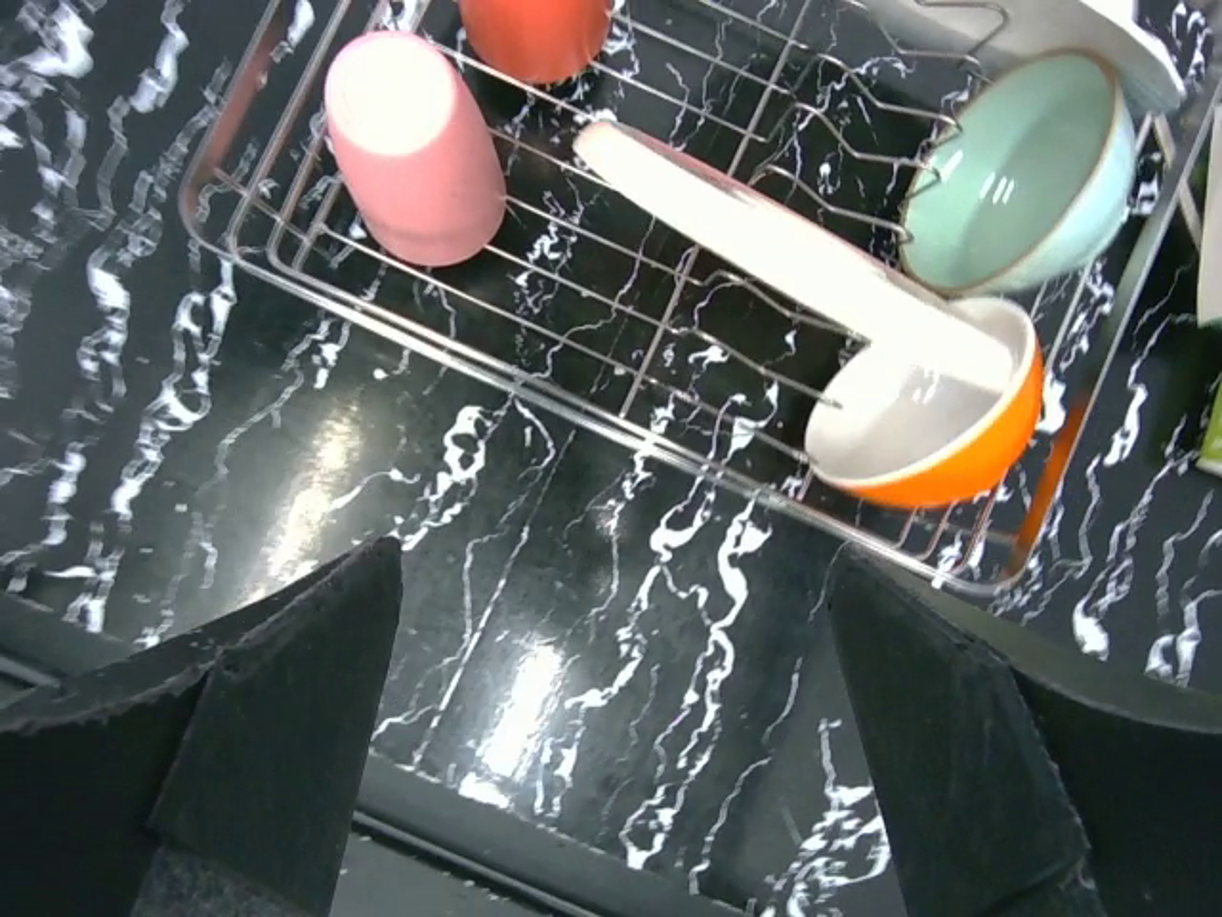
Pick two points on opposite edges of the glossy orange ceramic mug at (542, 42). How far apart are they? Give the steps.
Physical size ≈ 7.1 cm
Endpoints: (470, 42), (604, 42)
Size in the image = 604 - 470 = 134 px
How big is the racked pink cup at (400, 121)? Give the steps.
Physical size ≈ 11.4 cm
Endpoints: (359, 39), (467, 256)
Size in the image = √((467 - 359)² + (256 - 39)²) = 242 px
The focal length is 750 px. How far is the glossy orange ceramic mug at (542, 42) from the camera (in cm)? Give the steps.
Distance from the camera = focal length × physical size / size in the image = 750 × 7.1 / 134 = 39.7 cm
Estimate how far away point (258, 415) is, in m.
0.42
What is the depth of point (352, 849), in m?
0.41
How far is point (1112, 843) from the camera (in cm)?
6.4
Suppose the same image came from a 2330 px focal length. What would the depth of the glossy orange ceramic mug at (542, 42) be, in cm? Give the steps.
Distance from the camera = focal length × physical size / size in the image = 2330 × 7.1 / 134 = 123.5 cm
